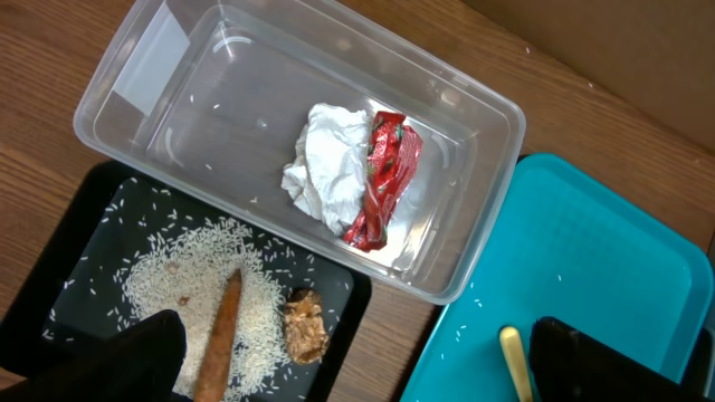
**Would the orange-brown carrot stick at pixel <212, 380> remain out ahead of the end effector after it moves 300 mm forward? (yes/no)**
no

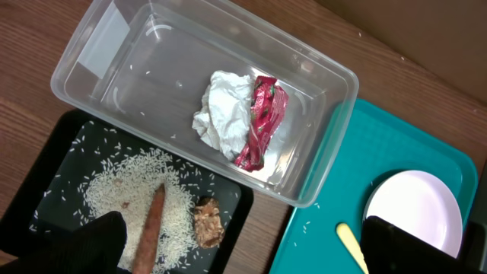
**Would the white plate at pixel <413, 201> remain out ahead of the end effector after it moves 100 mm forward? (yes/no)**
yes

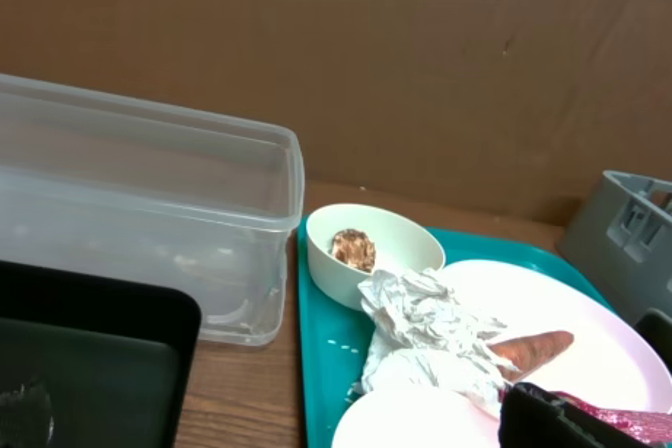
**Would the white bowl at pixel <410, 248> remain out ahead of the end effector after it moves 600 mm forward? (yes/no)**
no

